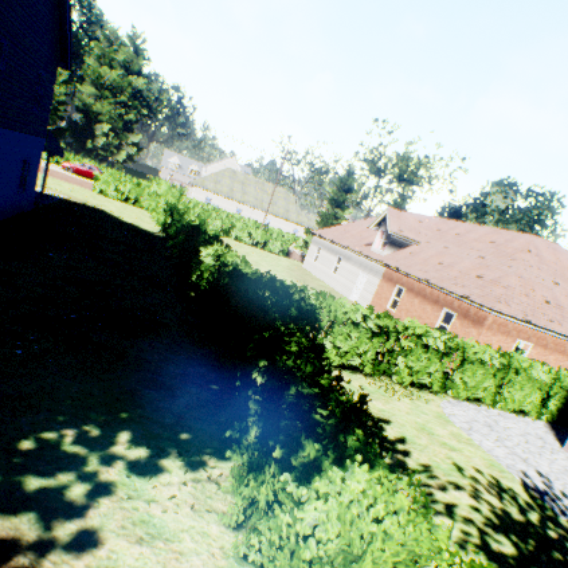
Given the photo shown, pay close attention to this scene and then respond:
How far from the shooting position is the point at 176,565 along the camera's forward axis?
4.60 m

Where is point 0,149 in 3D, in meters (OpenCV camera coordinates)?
(-10.32, -4.75, 16.05)

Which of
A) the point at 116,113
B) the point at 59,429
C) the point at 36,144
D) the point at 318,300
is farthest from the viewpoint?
the point at 116,113

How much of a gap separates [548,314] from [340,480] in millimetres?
21709

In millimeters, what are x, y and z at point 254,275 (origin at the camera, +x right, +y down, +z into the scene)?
(-949, -167, 13546)

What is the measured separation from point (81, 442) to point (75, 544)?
195 cm

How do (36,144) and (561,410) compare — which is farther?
(36,144)

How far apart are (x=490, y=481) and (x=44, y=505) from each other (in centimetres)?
980

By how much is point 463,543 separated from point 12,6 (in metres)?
19.1

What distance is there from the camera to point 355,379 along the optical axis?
14118 millimetres

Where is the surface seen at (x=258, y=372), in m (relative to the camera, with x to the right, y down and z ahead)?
(-0.39, 1.36, 6.35)

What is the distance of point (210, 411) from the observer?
8.48 meters

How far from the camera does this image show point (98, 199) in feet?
120

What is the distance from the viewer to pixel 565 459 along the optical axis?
546 inches

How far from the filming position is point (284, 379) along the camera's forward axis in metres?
5.89

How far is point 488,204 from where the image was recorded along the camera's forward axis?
41519 millimetres

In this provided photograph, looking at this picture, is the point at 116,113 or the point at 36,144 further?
the point at 116,113

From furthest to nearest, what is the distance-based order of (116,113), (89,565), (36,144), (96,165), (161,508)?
(116,113), (96,165), (36,144), (161,508), (89,565)

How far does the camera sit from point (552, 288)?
75.9 feet

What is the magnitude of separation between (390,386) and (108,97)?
8656 centimetres

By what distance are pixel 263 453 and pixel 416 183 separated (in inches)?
2718

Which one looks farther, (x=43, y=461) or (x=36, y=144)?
(x=36, y=144)

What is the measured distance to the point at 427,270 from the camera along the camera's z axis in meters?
25.9
